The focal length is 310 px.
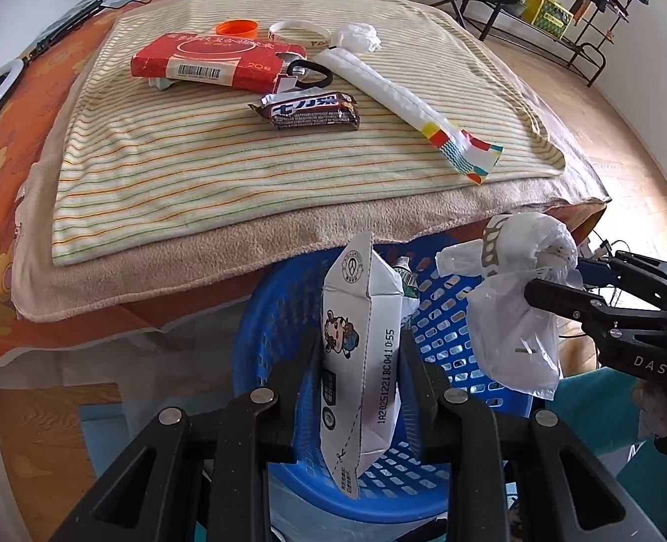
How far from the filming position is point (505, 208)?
223 mm

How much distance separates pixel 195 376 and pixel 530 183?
0.492 m

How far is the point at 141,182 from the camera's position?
0.571ft

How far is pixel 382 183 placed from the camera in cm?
20.5

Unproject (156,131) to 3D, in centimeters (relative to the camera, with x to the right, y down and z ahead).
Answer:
(-13.8, -10.4, 18.9)

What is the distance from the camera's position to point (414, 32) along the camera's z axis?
341 millimetres

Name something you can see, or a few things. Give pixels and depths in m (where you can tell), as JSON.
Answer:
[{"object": "tissue ball", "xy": [356, 36], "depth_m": 0.243}, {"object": "blue slotted basket", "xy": [276, 329]}, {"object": "red box", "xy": [216, 61], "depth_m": 0.191}, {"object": "chocolate bar wrapper", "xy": [311, 111], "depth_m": 0.200}, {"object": "tan towel", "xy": [182, 255], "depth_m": 0.165}, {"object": "long white wrapper", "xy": [405, 106], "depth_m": 0.226}]

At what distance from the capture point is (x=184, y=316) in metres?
0.302

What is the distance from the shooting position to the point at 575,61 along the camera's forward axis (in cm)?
167.9

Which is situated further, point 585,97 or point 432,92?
point 585,97

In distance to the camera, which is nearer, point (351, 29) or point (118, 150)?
point (118, 150)

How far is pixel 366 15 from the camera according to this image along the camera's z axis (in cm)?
34.4

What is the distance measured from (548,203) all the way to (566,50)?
3.013m

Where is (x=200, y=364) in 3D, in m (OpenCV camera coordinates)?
(-0.199, 0.138, 0.411)

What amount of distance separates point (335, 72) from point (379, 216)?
0.522ft

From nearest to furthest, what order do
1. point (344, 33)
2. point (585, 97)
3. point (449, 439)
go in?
point (449, 439), point (344, 33), point (585, 97)

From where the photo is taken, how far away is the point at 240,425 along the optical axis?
67 mm

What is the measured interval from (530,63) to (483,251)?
2119 mm
